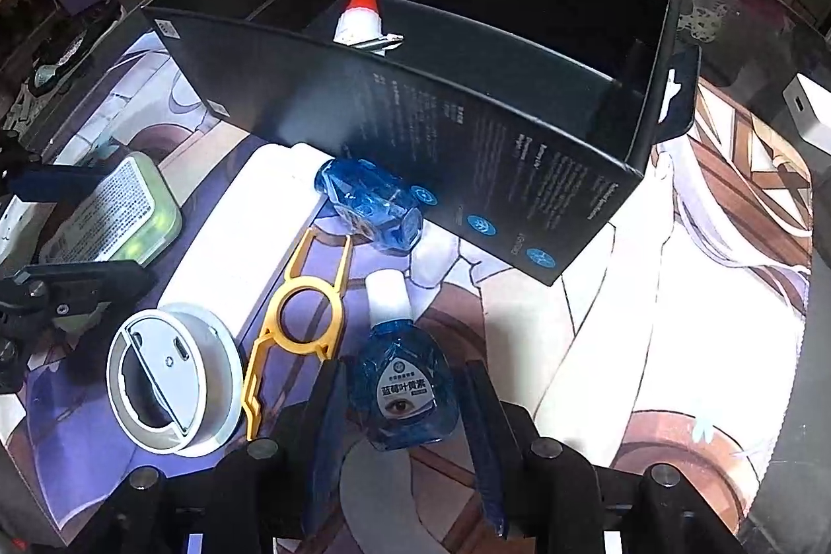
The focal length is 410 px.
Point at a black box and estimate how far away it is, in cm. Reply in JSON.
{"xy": [495, 120], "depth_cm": 7.9}
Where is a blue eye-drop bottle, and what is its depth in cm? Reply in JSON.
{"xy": [403, 398], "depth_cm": 10.9}
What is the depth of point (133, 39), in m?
0.218
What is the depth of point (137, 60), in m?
0.203
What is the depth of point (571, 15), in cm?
14.4
